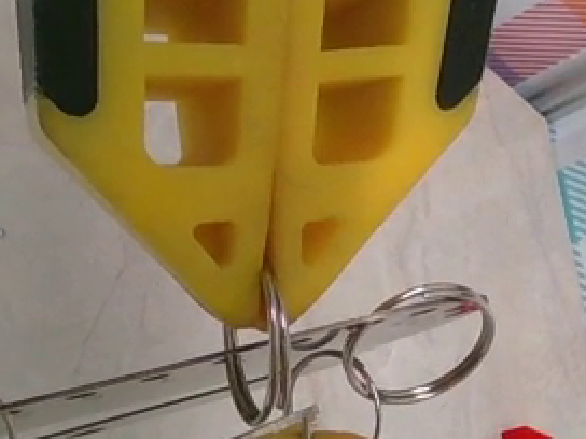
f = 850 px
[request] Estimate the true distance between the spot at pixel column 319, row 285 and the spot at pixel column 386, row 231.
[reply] 44.6 centimeters
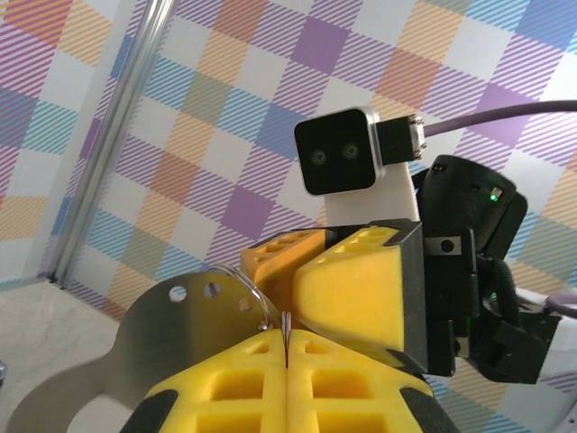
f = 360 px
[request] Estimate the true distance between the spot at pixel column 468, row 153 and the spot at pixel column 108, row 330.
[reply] 73.2 centimeters
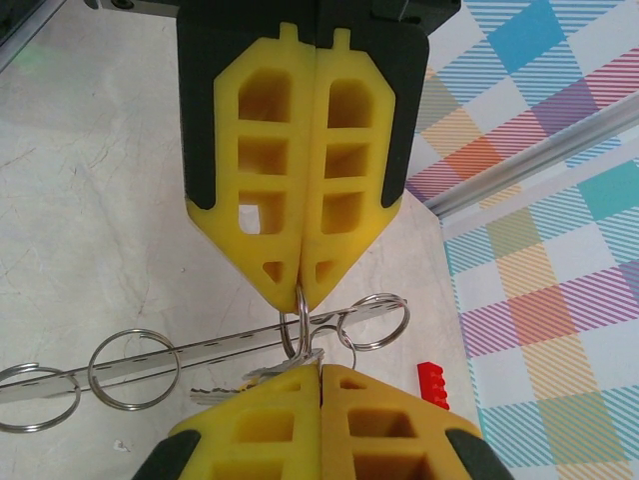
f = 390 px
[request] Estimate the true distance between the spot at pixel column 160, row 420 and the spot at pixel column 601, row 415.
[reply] 58.8 centimeters
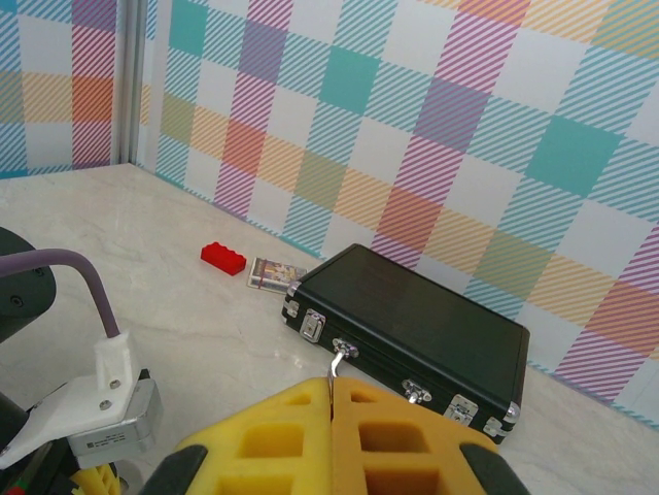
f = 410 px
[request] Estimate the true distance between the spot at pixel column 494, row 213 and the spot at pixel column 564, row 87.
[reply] 19.1 centimeters
